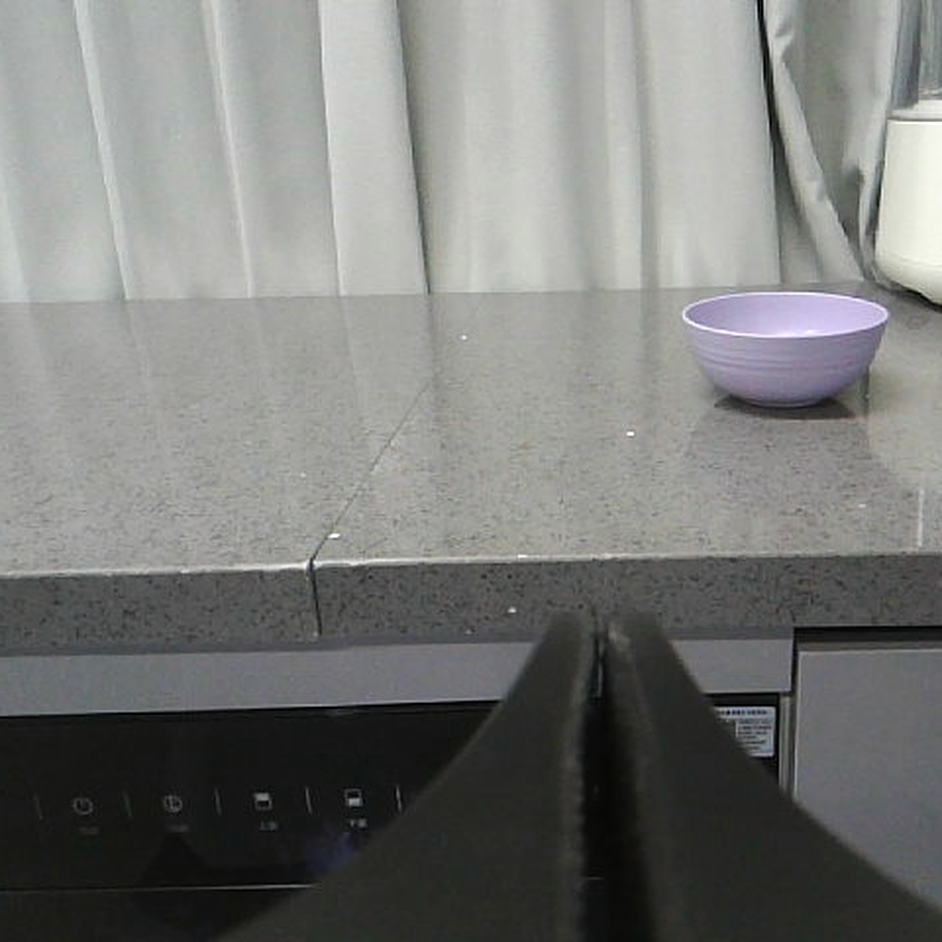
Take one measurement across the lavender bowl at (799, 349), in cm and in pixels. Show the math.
Actual span ~ 11.4 cm
Edges: (693, 349), (876, 349)
Span in the image = 876 - 693 = 183 px
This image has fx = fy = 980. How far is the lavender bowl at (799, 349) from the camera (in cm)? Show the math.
Depth = focal length * actual span / span in the image = 980 * 11.4 / 183 = 61.0 cm
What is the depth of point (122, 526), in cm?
50.3
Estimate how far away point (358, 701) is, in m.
0.497
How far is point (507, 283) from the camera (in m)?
1.069
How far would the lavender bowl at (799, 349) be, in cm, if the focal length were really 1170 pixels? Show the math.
Depth = focal length * actual span / span in the image = 1170 * 11.4 / 183 = 72.9 cm
